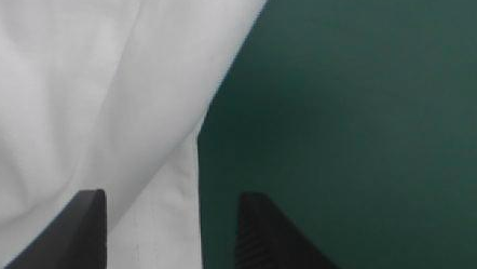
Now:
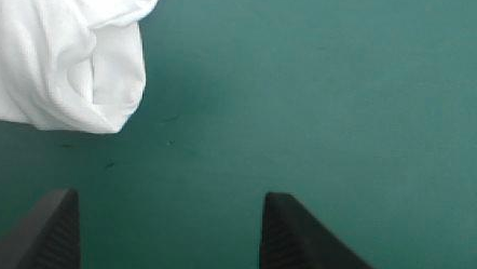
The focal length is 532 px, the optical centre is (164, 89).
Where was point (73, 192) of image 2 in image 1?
on the gripper
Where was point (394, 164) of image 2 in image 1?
out of view
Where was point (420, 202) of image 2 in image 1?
out of view
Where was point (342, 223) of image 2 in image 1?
out of view
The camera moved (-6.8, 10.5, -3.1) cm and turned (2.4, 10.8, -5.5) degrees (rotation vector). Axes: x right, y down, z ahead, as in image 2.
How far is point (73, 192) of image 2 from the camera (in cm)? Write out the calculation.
Match in image 1: it moves with the camera, so can't triangulate
Depth ≈ 11.6 cm
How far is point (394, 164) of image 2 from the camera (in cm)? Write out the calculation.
Match in image 1: out of view, so can't triangulate
Depth ≈ 22.7 cm
